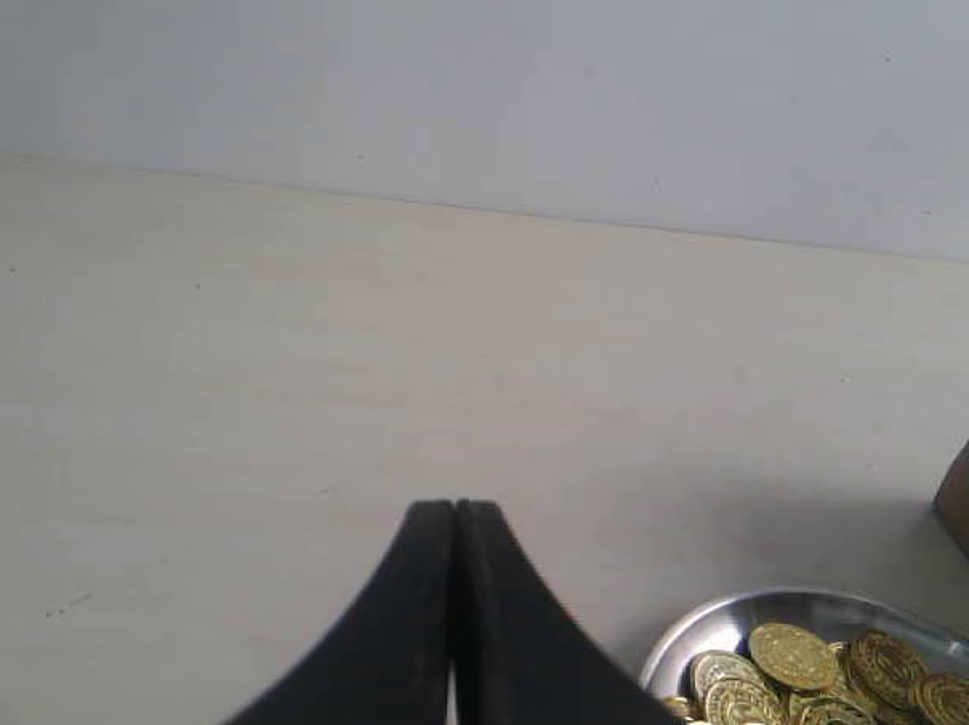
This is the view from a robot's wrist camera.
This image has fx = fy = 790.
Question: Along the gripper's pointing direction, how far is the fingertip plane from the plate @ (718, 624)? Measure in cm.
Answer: 16.4 cm

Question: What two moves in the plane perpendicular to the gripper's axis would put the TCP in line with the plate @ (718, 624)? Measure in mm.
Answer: 107 mm right and 148 mm down

